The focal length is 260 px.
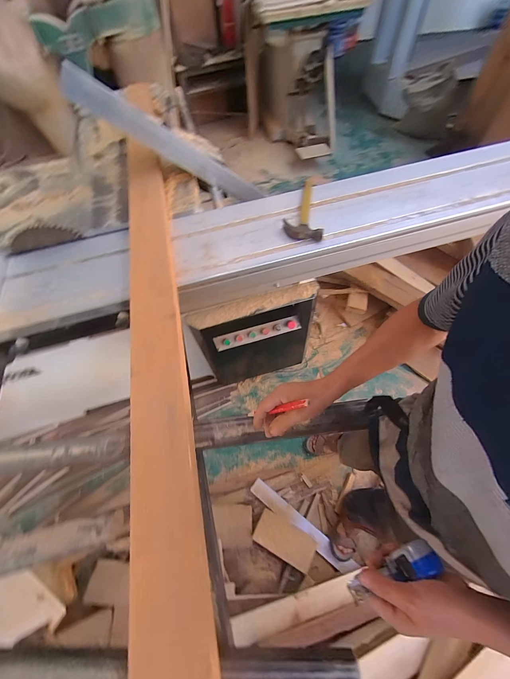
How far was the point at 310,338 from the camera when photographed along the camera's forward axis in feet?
5.168

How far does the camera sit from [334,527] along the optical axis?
3.664 ft

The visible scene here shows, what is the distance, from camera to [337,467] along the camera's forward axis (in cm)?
125.4

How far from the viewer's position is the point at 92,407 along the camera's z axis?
139.3cm

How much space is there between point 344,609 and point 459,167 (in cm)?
164.3

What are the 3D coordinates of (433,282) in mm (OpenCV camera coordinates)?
(975, -311, 1442)

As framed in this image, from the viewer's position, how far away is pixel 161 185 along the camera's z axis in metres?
1.043

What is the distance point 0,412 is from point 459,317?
1605mm

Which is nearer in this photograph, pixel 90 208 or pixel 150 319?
pixel 150 319

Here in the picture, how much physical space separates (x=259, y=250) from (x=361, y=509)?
1091 mm

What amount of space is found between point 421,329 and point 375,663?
978mm

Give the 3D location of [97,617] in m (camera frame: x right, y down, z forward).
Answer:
(-0.595, 1.049, 0.994)

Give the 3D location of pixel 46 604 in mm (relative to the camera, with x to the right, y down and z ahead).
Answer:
(-651, 827, 822)

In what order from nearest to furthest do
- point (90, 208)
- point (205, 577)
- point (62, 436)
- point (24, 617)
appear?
point (205, 577)
point (24, 617)
point (90, 208)
point (62, 436)

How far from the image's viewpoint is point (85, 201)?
1036mm

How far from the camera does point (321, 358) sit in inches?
61.32

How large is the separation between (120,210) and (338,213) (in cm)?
81.1

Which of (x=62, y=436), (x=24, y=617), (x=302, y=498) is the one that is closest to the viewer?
(x=24, y=617)

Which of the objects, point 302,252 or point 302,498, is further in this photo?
point 302,498

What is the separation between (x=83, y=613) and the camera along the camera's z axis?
101.1 cm

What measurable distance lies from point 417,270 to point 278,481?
4.370 feet

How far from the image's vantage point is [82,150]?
1.263 m

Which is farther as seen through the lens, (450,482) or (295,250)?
(295,250)
